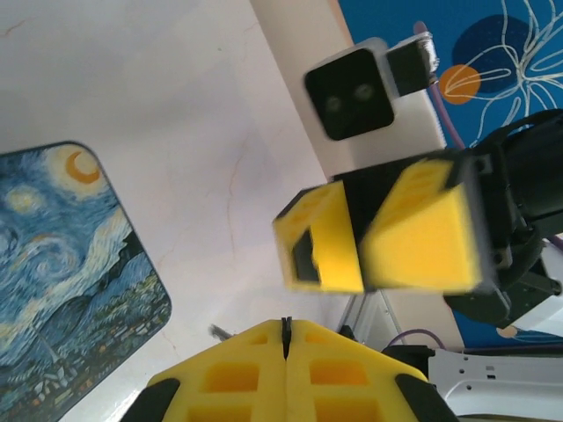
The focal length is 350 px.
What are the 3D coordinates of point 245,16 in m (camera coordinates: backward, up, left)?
(-0.569, 0.322, 0.060)

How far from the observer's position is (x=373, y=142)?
190 millimetres

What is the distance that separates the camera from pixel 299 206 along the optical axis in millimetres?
168

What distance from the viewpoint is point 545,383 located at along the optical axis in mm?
365

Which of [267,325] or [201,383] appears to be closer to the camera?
[201,383]

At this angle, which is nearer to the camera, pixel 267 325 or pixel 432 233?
pixel 267 325

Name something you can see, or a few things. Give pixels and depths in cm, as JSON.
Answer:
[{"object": "box", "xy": [62, 281], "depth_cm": 18.1}]

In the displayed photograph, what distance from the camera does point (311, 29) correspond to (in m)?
0.618

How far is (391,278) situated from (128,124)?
11.84 inches

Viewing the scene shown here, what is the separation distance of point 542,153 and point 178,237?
300 mm

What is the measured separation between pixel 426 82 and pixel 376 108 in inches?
1.04

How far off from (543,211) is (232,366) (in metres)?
0.219

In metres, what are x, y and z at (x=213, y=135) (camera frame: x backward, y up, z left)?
(-0.427, 0.092, 0.085)

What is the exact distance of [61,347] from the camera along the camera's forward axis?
0.173m

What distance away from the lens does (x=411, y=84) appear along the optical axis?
0.563ft

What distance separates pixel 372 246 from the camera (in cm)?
11.4

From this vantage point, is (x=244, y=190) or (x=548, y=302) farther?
(x=244, y=190)

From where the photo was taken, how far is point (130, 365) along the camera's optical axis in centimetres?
27.4
